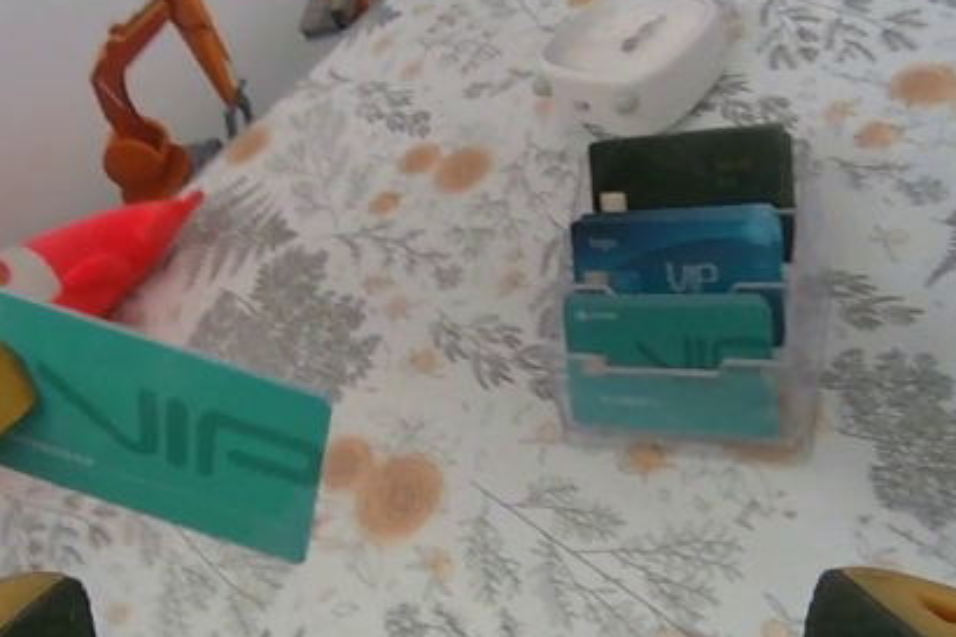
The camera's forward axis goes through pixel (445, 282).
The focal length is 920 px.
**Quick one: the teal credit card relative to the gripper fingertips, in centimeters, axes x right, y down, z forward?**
-5.7, -0.7, 7.8

